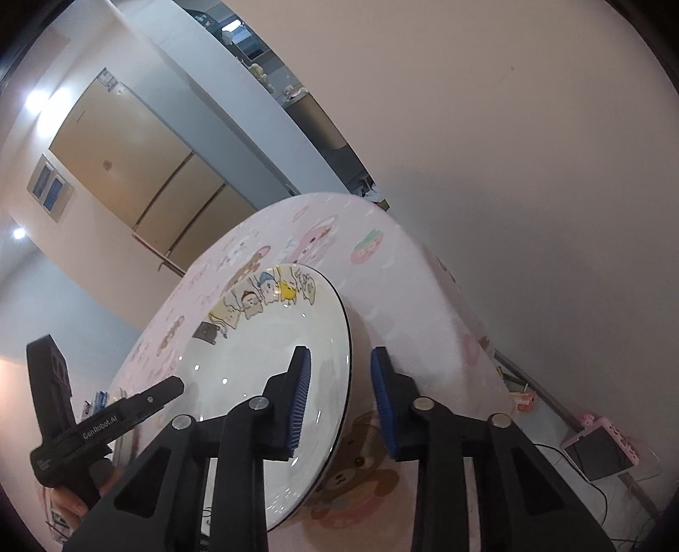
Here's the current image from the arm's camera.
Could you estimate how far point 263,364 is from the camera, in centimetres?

18.4 centimetres

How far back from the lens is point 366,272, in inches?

7.2 inches

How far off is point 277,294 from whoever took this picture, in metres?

0.202 metres

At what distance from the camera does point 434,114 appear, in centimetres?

22.0 centimetres

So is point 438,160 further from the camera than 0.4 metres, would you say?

No

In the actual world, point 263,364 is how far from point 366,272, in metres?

0.102 metres

